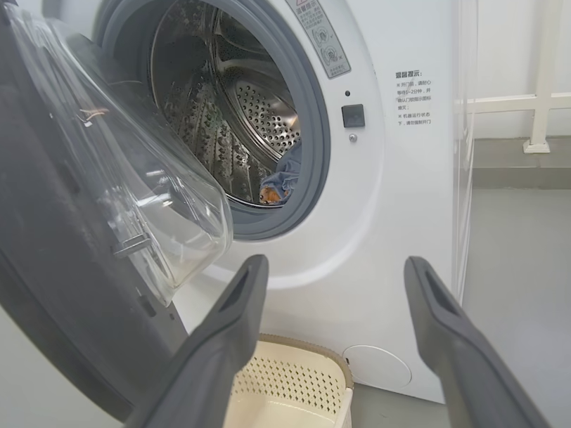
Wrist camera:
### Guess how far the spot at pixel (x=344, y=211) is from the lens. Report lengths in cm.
42.0 centimetres

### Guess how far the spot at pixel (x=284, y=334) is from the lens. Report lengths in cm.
57.7 centimetres

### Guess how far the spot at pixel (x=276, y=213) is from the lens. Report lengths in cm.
47.4 centimetres

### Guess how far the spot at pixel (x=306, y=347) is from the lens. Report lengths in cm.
52.2 centimetres

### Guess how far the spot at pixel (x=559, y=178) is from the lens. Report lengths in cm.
96.5 centimetres

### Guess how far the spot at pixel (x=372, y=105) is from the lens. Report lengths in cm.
33.9 centimetres

